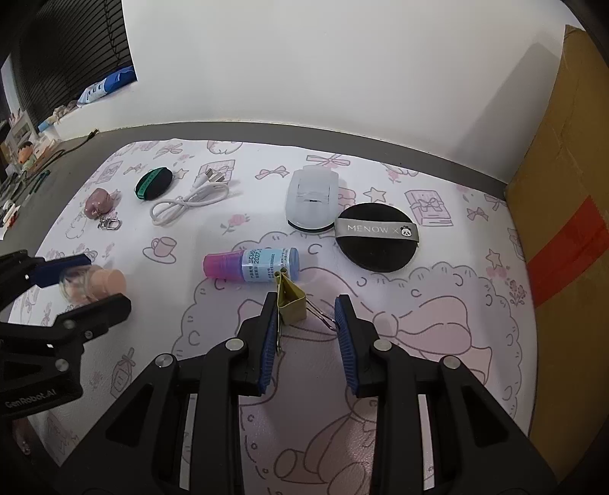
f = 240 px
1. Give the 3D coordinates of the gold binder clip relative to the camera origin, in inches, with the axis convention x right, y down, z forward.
[-0.3, 1.3, 4.9]
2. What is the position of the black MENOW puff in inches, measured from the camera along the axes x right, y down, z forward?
[1.8, -0.1, 5.6]
